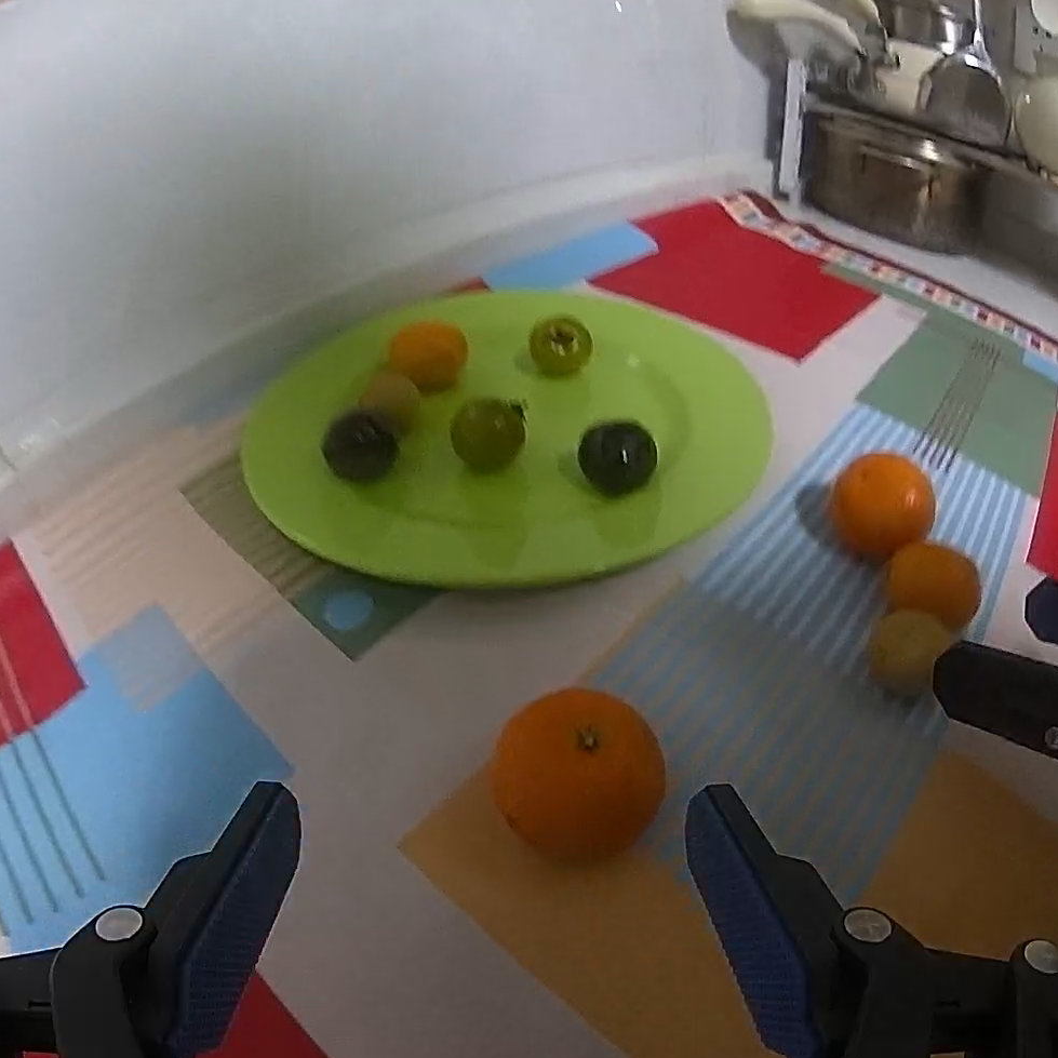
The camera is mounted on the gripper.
- estimated width of the orange near (575, 773): 39 mm
- nearer item, the orange near (575, 773) vs the green plate near (437, 524): The orange
